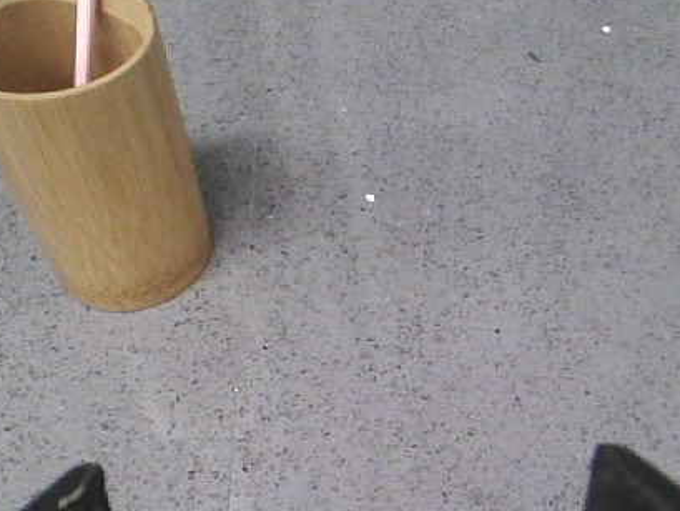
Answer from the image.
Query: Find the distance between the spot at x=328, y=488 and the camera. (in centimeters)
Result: ~33.2 centimeters
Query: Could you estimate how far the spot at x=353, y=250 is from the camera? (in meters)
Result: ~0.414 meters
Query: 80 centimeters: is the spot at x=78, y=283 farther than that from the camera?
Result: No
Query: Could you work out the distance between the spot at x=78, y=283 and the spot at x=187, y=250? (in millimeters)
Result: ~51 millimeters
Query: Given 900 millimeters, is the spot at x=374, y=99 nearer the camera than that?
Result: Yes
